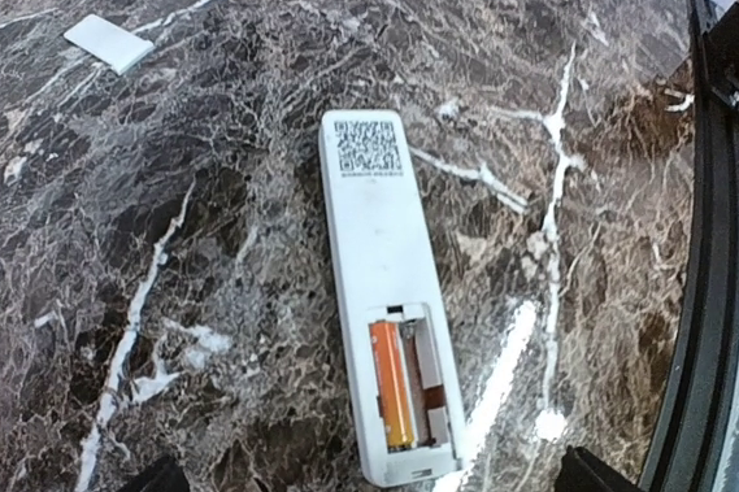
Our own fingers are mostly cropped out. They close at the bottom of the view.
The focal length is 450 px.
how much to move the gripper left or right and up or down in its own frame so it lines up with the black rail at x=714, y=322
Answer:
20.1 cm to the right / 3.5 cm down.
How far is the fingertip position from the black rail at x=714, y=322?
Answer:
23.0 cm.
